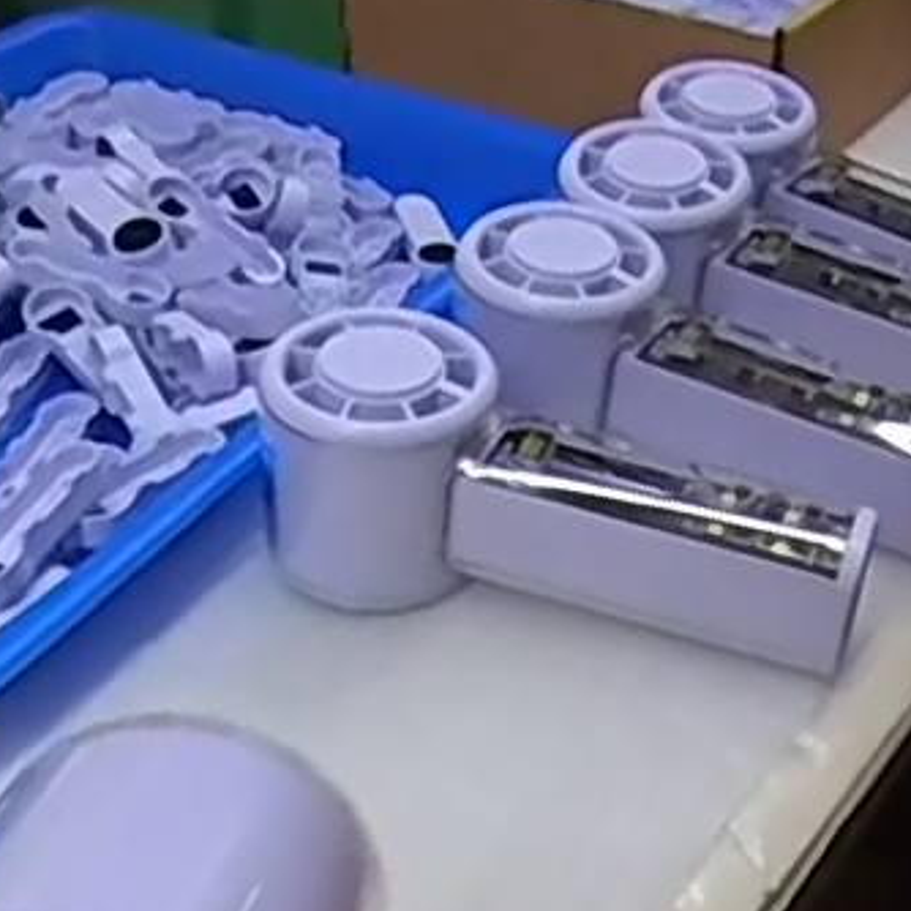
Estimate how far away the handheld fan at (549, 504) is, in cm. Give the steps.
Edge pixels: (266, 445), (874, 528)
Actual span ≈ 14.9 cm
Span in pixels = √((874 - 266)² + (528 - 445)²) = 614 px
Focal length ≈ 1670 px
Distance = focal length · actual span / span in pixels = 1670 · 14.9 / 614 = 40.5 cm
